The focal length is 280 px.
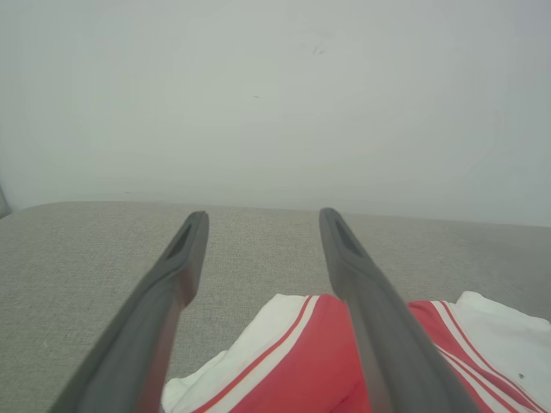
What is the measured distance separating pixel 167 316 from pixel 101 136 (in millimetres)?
606

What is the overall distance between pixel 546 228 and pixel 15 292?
2.758 feet

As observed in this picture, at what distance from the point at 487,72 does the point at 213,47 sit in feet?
1.77

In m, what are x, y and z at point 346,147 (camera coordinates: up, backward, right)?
(0.126, -0.600, 0.152)

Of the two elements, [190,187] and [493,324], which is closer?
[493,324]

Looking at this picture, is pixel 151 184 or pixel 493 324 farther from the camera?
pixel 151 184

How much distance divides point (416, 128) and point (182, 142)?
0.49m

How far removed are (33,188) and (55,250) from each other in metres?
0.39

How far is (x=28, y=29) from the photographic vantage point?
45.5cm

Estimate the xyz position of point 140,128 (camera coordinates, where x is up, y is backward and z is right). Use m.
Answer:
(0.155, -0.553, -0.268)

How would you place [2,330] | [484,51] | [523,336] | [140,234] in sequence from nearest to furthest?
[2,330]
[523,336]
[140,234]
[484,51]

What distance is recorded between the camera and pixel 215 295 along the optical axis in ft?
0.96

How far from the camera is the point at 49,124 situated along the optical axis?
53.7cm

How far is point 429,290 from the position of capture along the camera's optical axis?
1.077ft

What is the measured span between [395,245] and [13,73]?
722 mm

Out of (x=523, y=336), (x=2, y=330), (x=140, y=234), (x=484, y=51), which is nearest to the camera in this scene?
(x=2, y=330)

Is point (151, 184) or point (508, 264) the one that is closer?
point (508, 264)

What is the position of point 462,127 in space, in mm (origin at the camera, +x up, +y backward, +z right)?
(171, -597, 404)

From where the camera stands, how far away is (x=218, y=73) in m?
0.51

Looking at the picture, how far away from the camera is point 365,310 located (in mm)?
68

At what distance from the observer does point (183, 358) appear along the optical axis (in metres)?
0.23

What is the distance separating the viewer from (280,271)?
1.090 ft

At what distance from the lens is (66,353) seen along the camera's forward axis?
0.23 m
